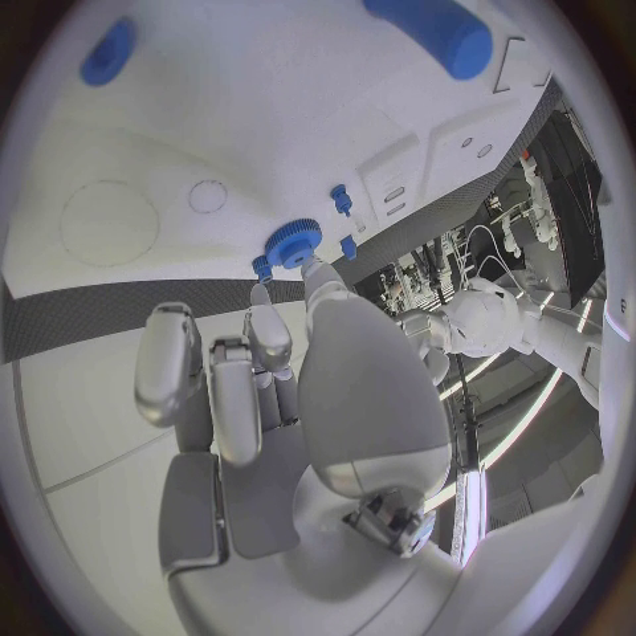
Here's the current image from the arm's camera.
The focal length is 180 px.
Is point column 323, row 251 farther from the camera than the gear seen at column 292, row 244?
Yes.
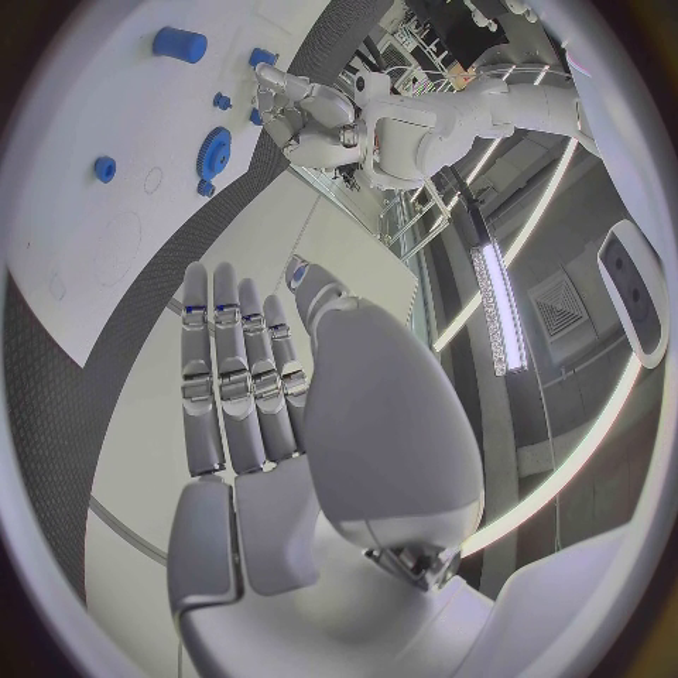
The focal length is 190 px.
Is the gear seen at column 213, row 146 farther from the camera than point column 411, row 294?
No.
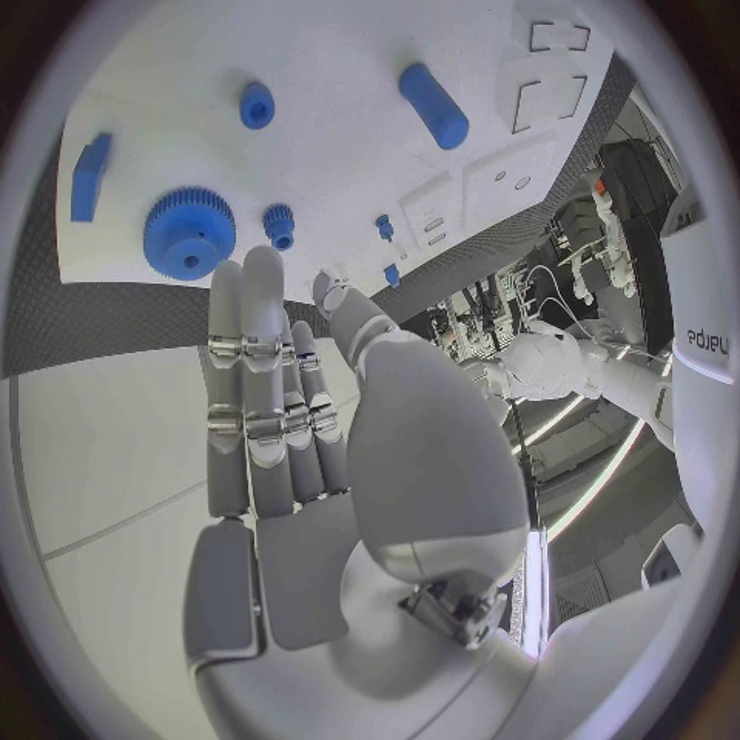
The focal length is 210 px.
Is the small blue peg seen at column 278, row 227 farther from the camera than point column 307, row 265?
No.
